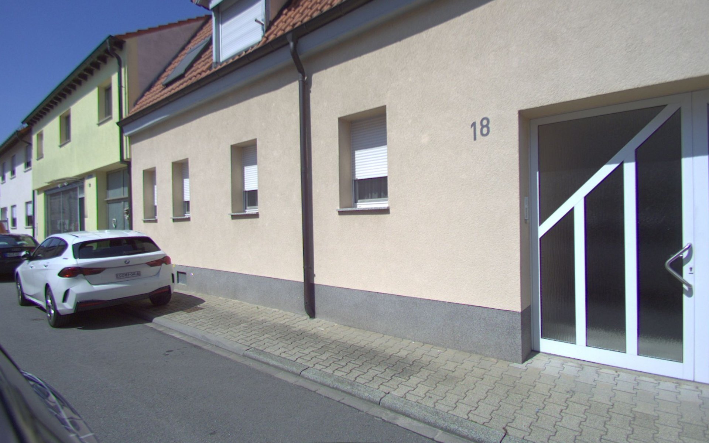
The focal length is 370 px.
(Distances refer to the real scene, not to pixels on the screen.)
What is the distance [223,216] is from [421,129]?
14.4 ft

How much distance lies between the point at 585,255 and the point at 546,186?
757 millimetres

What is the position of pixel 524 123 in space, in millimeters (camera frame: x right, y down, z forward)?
(1747, -932, 3665)

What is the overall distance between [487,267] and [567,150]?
1.38m

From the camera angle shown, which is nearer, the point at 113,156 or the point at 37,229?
the point at 113,156

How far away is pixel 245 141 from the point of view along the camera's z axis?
6694mm

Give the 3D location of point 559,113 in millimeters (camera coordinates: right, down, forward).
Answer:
(2154, -1059, 3776)

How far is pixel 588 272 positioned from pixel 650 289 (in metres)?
0.48

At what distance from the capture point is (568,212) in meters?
3.72

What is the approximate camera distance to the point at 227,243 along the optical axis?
277 inches

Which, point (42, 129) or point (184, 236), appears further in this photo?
point (42, 129)

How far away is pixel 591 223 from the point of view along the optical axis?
3.58 meters

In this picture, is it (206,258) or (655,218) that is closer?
(655,218)

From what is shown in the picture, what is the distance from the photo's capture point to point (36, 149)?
17554 millimetres

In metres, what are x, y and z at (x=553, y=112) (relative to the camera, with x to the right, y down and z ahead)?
(2.13, -1.09, 3.84)

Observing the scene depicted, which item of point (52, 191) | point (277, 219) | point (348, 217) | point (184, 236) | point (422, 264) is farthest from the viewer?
point (52, 191)

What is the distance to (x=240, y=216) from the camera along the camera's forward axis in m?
6.72

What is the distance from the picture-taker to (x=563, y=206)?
12.3ft

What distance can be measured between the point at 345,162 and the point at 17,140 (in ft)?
73.9

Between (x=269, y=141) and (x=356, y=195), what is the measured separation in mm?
1867

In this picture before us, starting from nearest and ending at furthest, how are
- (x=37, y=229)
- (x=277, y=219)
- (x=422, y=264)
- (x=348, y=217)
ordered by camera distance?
(x=422, y=264) < (x=348, y=217) < (x=277, y=219) < (x=37, y=229)

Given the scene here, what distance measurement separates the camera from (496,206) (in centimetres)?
378

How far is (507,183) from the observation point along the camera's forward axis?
3709 mm
